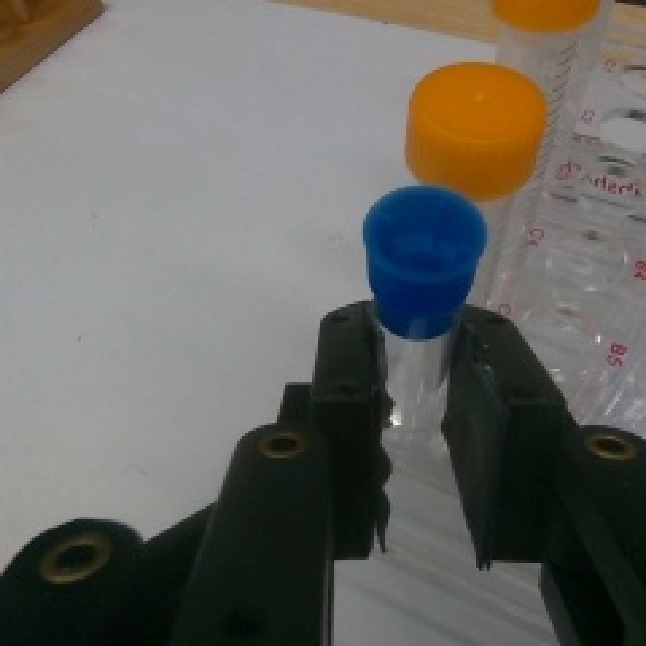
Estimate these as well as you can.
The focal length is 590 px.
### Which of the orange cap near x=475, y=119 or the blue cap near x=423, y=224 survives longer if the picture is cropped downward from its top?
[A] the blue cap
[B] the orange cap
A

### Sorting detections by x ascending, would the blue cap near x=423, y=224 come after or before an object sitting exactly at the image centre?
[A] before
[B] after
B

